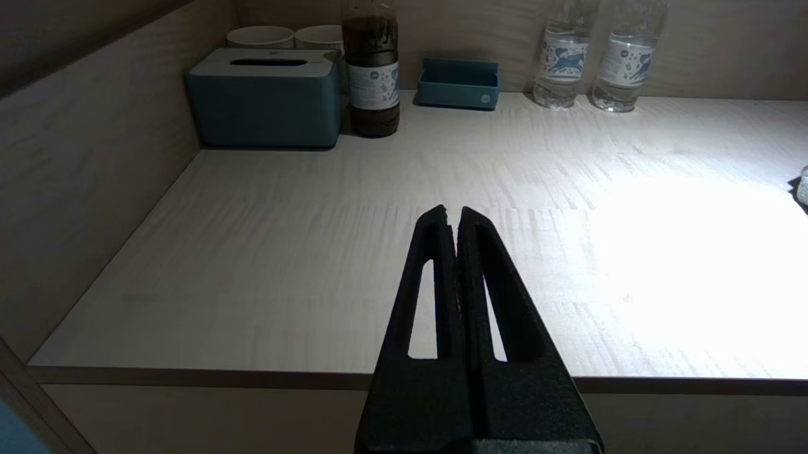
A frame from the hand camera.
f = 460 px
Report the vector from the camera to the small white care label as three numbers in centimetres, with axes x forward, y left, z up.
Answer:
53.9, 4.8, 18.8
